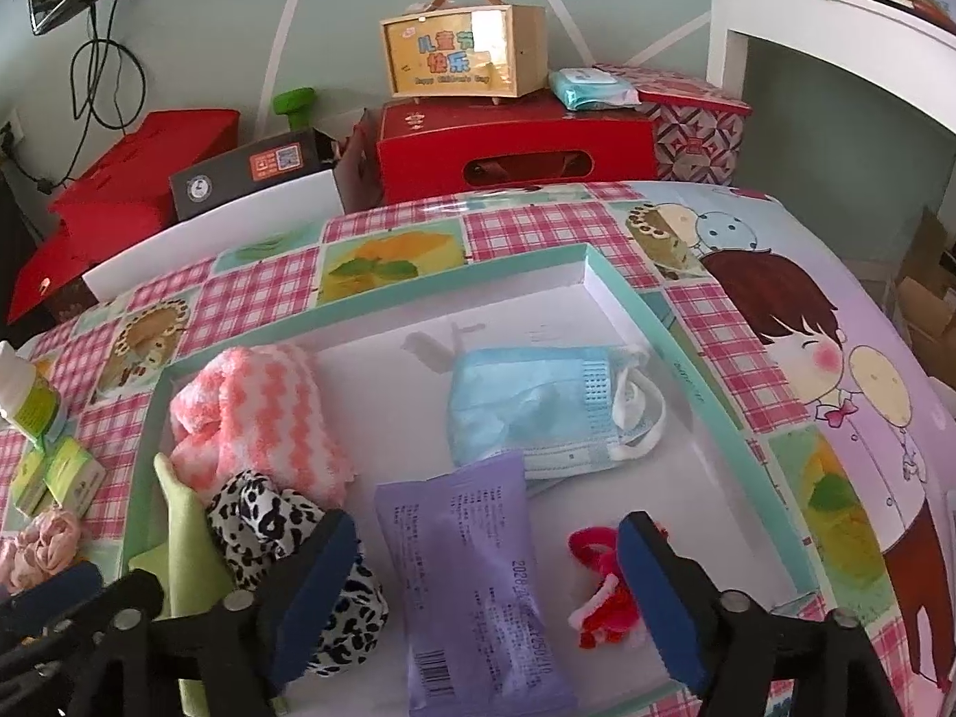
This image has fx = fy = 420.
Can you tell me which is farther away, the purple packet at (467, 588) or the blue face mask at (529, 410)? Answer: blue face mask
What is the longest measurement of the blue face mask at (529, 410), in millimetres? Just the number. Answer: 100
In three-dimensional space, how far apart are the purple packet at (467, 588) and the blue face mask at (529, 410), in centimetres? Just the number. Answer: 7.7
